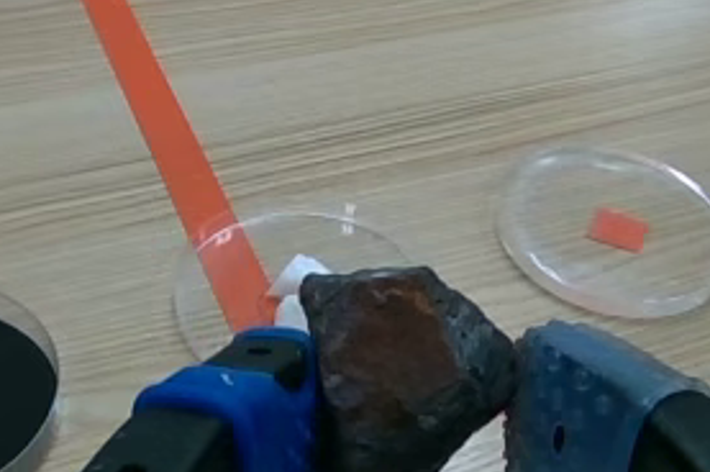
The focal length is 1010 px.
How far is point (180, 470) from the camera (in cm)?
9.7
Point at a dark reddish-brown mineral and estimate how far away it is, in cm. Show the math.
Location: (413, 362)
Opposite edges: (325, 402), (513, 381)
Span in the image = √((513 − 325)² + (402 − 381)²) = 189 px
Actual span ≈ 2.4 cm
Distance from the camera = focal length × actual span ÷ span in the image = 1010 × 2.4 ÷ 189 = 12.8 cm
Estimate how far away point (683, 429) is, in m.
0.098
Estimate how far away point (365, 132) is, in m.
0.419
